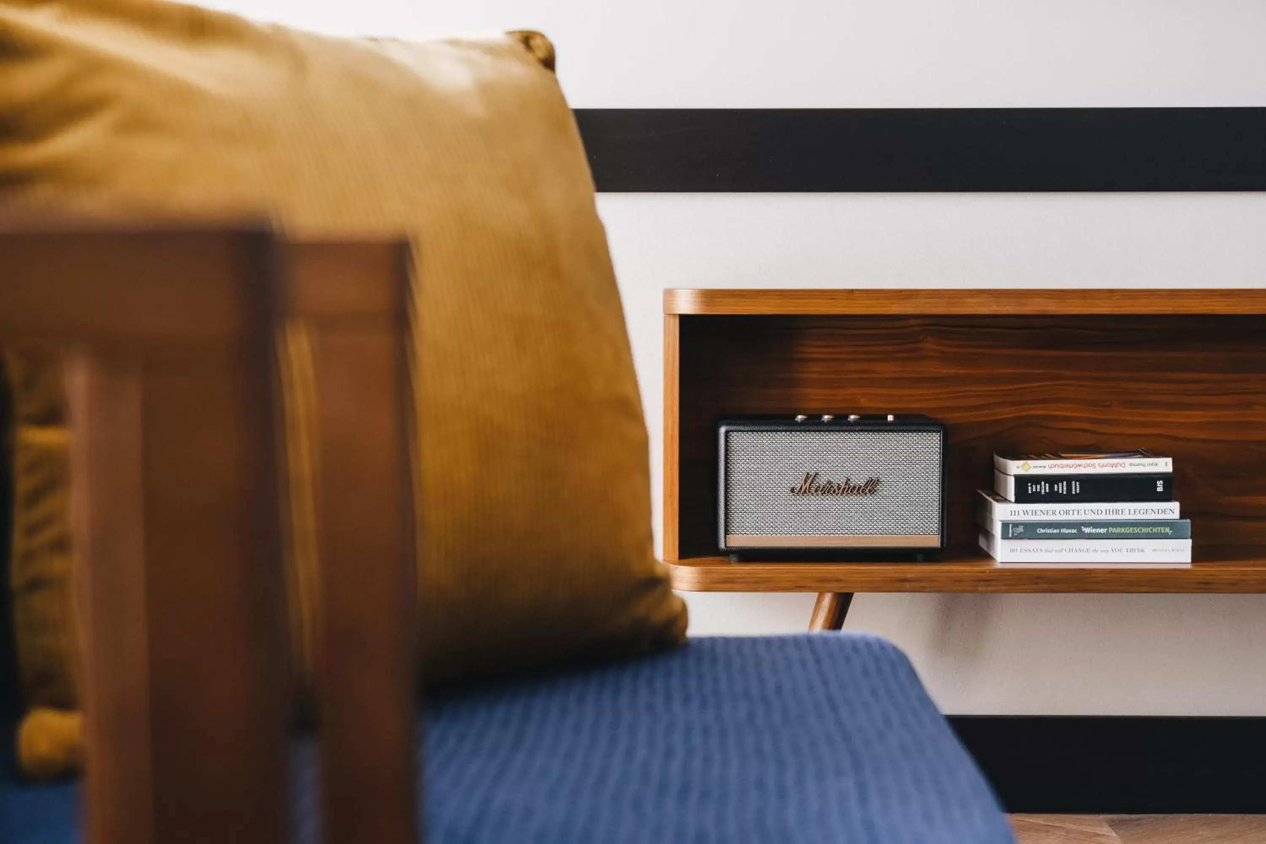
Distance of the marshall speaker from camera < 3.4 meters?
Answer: yes
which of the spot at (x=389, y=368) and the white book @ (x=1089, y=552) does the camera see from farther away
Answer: the white book @ (x=1089, y=552)
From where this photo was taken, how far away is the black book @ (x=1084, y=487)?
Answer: around 1.81 meters
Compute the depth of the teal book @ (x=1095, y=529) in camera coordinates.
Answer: around 1.80 meters
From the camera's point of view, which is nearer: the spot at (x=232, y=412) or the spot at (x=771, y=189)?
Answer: the spot at (x=232, y=412)
